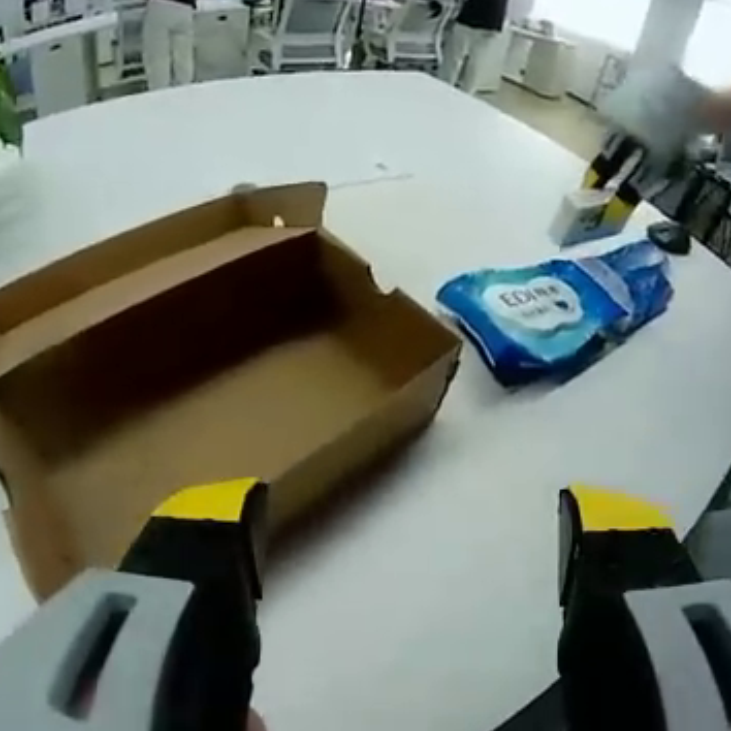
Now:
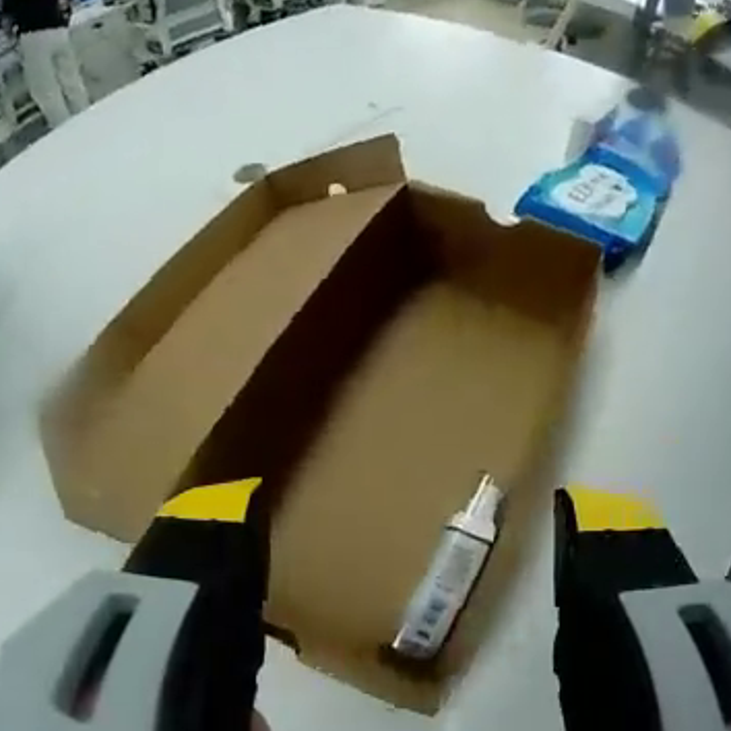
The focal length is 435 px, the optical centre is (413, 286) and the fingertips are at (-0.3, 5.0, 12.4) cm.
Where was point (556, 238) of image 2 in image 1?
[417, 315]
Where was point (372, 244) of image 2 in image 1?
[263, 271]
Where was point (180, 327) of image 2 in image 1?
[105, 286]
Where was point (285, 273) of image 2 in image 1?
[185, 268]
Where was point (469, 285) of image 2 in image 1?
[347, 341]
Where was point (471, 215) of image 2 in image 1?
[358, 274]
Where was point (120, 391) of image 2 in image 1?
[38, 314]
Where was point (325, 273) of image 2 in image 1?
[196, 274]
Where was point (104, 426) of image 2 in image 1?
[12, 331]
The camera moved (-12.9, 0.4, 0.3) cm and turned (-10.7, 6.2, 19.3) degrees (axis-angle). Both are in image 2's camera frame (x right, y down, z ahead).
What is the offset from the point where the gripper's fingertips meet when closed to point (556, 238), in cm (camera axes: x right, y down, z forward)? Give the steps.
Match in image 1: (417, 315)
Lens distortion: small
With the camera's turn undone = (417, 315) rotated by (10.7, -6.2, -19.3) degrees = (366, 240)
Disparity in x = 366 - 556 = -190 px
Pixels from centre = 366 - 413 = -47 px
Depth = (focal length * move right - pixels from centre * move ahead) / disparity = (435 * (-12.9) - (-47) * 0.3) / (-190) = (-5611.5 - (-14.1)) / (-190) = -5597.4 / (-190) = 29.5 cm
Right of the camera ≈ 10.1 cm
Down from the camera ≈ -3.4 cm
Offset = (right, down, depth) - fingertips = (10.1, -3.4, 29.5) - (-0.3, 5.0, 12.4) = (10.4, -8.4, 17.1) cm
Would closing now pinch that exact spot? no
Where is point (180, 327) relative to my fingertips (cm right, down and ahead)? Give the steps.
Match in image 1: (105, 286)
Lens distortion: too large to triangulate
Depth by eye ≈ 30.5 cm
Right of the camera ≈ -18.2 cm
Down from the camera ≈ 3.2 cm
Offset = (right, down, depth) - fingertips = (-18.2, 3.2, 30.5) - (-0.3, 5.0, 12.4) = (-17.9, -1.8, 18.1) cm
Would closing now pinch that exact spot? no
